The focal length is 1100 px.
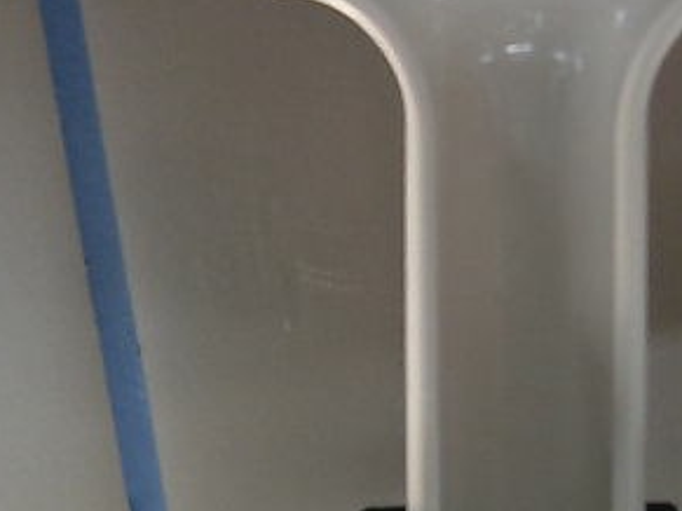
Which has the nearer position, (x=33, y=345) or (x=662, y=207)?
(x=662, y=207)

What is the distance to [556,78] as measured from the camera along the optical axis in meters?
0.147

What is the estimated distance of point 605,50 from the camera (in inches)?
5.70

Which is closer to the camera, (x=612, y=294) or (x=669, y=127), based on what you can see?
(x=612, y=294)

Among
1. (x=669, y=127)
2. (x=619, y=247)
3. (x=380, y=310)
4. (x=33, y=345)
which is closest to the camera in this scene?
(x=619, y=247)

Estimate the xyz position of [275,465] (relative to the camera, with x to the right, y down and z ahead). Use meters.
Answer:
(-0.016, 0.050, 0.261)

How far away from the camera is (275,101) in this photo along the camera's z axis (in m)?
0.246

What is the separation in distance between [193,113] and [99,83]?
0.075ft

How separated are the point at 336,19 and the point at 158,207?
5.9cm

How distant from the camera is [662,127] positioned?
227 millimetres

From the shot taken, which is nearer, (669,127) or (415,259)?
(415,259)

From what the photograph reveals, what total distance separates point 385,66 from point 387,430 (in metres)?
0.082

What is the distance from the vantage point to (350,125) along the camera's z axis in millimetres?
243

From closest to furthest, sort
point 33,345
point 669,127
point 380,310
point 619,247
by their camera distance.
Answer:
point 619,247 → point 669,127 → point 380,310 → point 33,345

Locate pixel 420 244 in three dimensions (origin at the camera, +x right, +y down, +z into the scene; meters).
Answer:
(0.011, -0.001, 0.147)

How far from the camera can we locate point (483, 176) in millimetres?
148

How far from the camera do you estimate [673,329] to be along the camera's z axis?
233 mm

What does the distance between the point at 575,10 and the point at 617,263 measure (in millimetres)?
34

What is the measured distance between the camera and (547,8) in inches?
5.77

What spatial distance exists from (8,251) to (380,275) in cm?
9.0

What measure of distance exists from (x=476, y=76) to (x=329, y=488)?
0.138 m

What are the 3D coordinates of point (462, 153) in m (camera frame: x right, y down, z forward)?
(0.016, -0.014, 0.148)

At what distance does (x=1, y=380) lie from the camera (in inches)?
10.81
